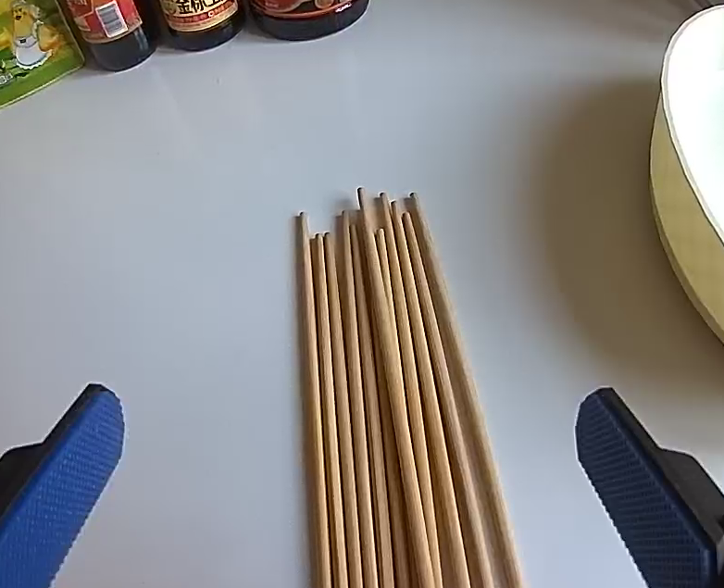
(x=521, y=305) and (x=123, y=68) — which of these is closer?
(x=521, y=305)

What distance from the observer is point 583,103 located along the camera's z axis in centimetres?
36.7

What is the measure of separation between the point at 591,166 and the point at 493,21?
0.515 feet

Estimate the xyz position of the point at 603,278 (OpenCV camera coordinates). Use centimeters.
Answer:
(14.0, -0.7, 31.0)

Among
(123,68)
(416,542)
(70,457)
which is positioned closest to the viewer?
(70,457)

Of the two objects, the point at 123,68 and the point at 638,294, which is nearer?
the point at 638,294

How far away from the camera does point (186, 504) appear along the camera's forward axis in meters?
0.272

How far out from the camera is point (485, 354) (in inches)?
11.68

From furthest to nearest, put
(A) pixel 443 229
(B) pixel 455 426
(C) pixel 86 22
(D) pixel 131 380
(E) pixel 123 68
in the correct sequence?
(E) pixel 123 68 → (C) pixel 86 22 → (A) pixel 443 229 → (D) pixel 131 380 → (B) pixel 455 426

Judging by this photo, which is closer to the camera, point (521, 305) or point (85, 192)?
point (521, 305)

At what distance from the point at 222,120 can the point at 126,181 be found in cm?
8.1

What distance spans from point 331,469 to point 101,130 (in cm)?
30.4

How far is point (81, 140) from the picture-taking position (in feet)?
1.269

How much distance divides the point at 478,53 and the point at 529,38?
0.047m

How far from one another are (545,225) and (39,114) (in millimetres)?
407

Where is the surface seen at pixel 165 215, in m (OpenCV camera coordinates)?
(-0.128, -0.049, 0.350)

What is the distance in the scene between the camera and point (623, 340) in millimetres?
293

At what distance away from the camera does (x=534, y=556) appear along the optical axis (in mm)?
249

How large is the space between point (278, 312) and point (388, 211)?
0.088 meters

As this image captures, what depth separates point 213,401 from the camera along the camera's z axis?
0.295 metres

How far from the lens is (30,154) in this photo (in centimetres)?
38.7

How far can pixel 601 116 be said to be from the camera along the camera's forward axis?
0.362 meters

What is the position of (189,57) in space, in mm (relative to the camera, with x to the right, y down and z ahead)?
(-141, -189, 416)
